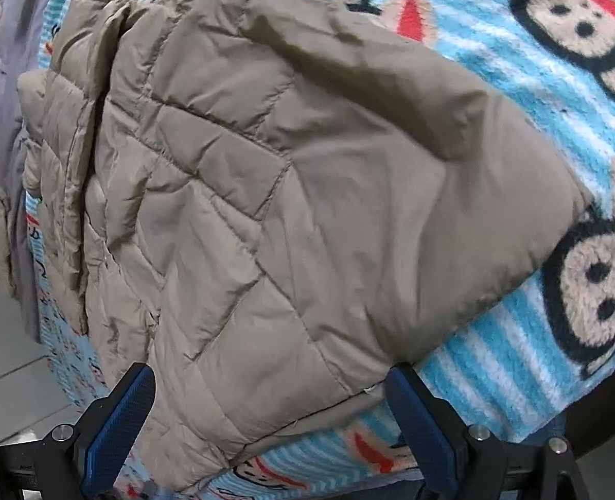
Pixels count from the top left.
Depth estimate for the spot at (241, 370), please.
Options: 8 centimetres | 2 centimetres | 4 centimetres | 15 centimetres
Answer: 15 centimetres
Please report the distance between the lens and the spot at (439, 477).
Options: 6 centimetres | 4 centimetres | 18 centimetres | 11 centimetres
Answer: 6 centimetres
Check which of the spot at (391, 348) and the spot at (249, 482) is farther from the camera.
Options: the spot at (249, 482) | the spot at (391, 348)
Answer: the spot at (249, 482)
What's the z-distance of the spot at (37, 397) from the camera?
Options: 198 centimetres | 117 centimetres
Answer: 117 centimetres
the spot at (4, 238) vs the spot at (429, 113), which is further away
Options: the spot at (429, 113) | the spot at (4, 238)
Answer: the spot at (4, 238)
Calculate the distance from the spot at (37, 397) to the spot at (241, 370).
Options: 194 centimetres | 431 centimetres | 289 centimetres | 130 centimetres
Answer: 194 centimetres
